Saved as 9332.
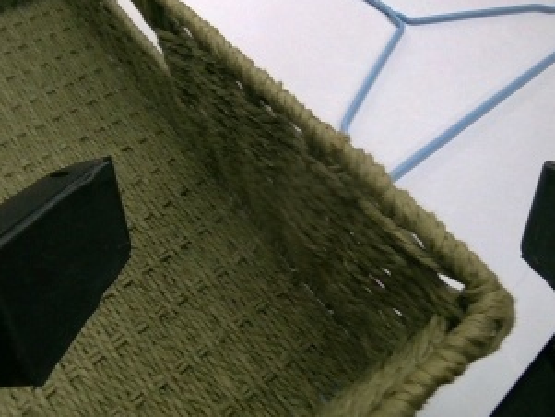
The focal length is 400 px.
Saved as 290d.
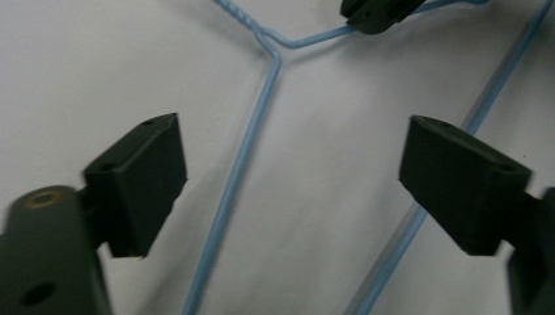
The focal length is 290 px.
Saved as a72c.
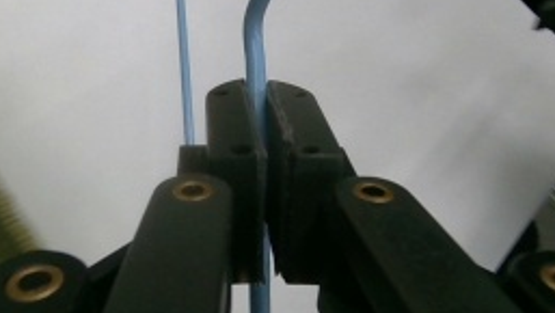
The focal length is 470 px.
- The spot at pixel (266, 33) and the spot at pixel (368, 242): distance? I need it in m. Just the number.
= 0.388
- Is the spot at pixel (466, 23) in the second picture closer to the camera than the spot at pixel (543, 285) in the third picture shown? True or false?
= False
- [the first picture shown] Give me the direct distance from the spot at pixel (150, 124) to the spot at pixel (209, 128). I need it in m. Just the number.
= 0.093
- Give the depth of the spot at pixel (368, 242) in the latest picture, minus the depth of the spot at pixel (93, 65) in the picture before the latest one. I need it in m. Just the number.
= -0.069
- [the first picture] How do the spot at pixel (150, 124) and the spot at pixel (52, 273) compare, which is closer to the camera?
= spot at pixel (52, 273)
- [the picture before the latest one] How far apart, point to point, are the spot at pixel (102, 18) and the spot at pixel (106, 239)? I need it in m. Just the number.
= 0.130
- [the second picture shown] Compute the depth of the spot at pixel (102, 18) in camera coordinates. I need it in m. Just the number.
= 0.148
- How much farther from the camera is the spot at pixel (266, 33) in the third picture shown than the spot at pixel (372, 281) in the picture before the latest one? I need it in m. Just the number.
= 0.314
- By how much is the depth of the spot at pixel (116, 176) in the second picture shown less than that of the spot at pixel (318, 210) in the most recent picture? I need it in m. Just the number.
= 0.025
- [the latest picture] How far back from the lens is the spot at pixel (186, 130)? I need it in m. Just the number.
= 0.362
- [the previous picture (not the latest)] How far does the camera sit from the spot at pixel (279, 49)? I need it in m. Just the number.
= 0.156
